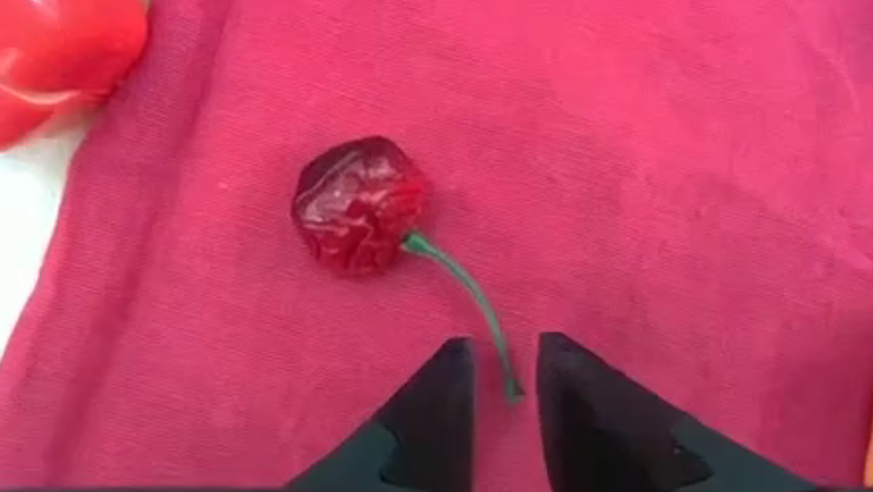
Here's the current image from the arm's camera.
Sighting down the gripper, is the red cherry located at (362, 204) within 20 mm of that line? Yes or no?
Answer: no
How much does the wrist need to advance for the fingertips to be even with the red cherry located at (362, 204)?
Answer: 9 mm
